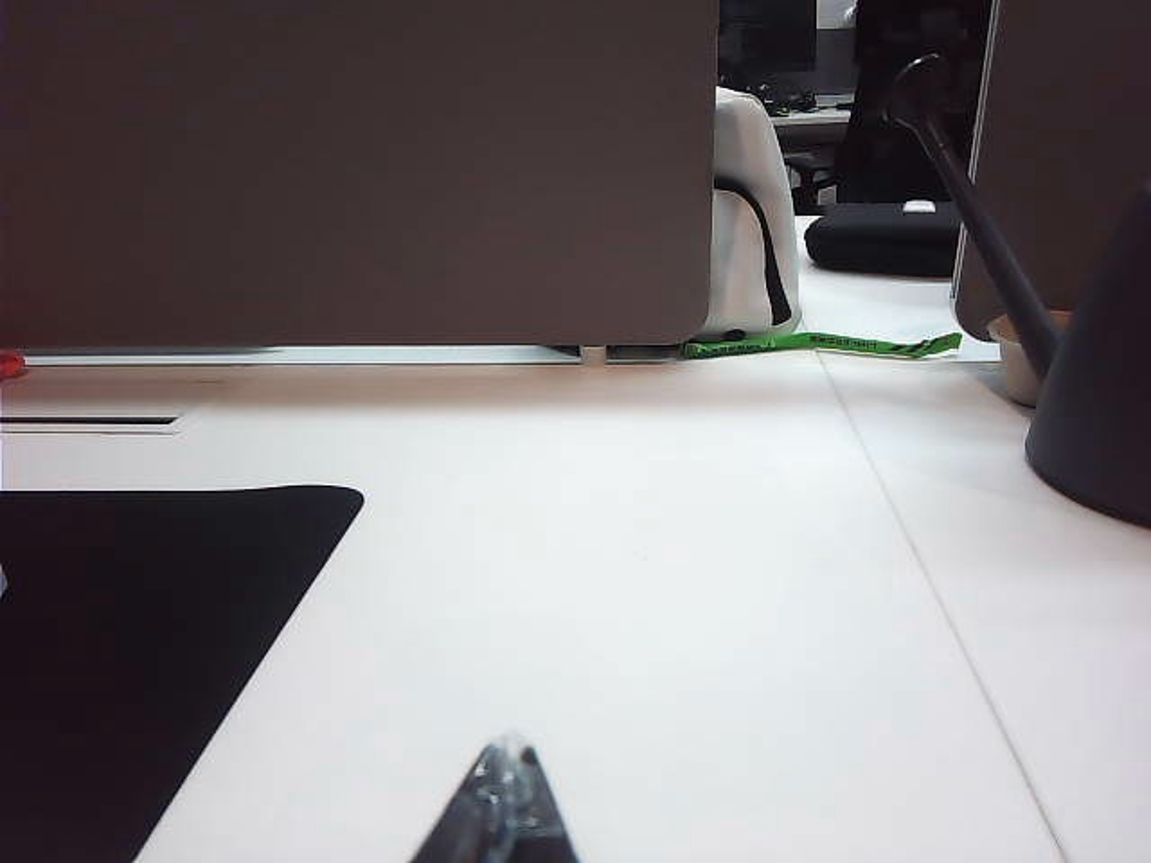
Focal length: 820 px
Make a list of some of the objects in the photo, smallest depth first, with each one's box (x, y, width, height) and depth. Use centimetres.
1. black mouse pad: [0, 487, 363, 376], 40.5 cm
2. black watering can: [887, 54, 264, 473], 47.7 cm
3. beige cup: [987, 311, 83, 95], 61.3 cm
4. gray desk divider: [955, 0, 196, 338], 61.5 cm
5. gray desk divider: [0, 0, 716, 351], 68.3 cm
6. white bag: [698, 88, 102, 252], 73.7 cm
7. green lanyard: [682, 333, 280, 27], 74.9 cm
8. red object: [0, 351, 27, 30], 75.3 cm
9. black case: [804, 201, 156, 76], 98.6 cm
10. black computer monitor: [718, 0, 98, 86], 362.2 cm

